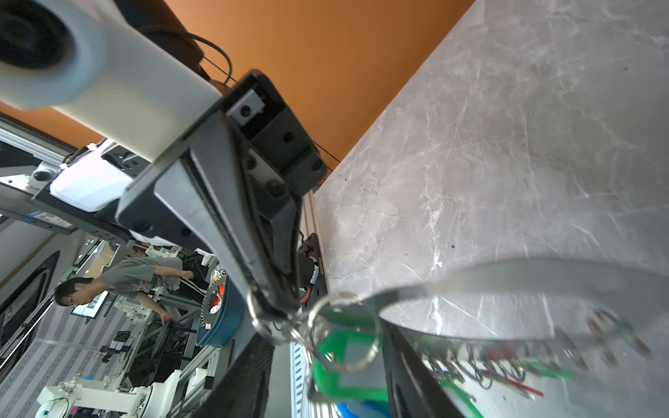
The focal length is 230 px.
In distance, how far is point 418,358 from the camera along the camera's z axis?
0.074 meters

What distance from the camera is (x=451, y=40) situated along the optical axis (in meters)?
0.499

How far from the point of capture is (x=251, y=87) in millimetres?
124

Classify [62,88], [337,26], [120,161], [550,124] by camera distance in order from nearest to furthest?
[62,88]
[120,161]
[550,124]
[337,26]

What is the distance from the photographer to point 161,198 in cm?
10.5

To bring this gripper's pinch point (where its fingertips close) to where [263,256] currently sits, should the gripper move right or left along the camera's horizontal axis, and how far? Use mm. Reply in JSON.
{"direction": "left", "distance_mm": 21}

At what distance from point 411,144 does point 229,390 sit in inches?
18.02

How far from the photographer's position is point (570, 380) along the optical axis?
183 millimetres

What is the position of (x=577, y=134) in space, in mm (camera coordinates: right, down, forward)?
(268, -67, 250)

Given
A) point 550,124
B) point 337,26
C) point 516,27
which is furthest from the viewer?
point 337,26

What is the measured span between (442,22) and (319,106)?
0.340 metres

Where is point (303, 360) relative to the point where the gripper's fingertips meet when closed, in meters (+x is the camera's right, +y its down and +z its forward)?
(-0.041, 0.216, 0.327)

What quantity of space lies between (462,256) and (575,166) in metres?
0.139

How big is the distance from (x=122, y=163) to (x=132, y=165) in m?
0.013

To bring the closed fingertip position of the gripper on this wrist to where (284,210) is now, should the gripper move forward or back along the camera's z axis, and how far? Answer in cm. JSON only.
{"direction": "forward", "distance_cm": 3.8}

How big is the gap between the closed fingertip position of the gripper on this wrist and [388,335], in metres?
0.026

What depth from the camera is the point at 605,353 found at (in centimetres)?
17.6

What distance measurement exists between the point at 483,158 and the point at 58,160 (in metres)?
0.922

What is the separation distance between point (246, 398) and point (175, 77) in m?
0.121

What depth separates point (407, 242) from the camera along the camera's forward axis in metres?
0.359

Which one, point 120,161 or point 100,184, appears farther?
point 100,184

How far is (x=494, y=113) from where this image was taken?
340 millimetres

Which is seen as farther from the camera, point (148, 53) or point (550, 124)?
point (550, 124)

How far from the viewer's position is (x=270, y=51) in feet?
1.774

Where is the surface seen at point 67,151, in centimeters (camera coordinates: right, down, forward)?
(-65.5, -12.0, 59.1)

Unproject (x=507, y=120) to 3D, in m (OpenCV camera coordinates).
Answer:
(0.246, -0.104, 0.319)

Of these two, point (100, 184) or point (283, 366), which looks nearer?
point (100, 184)
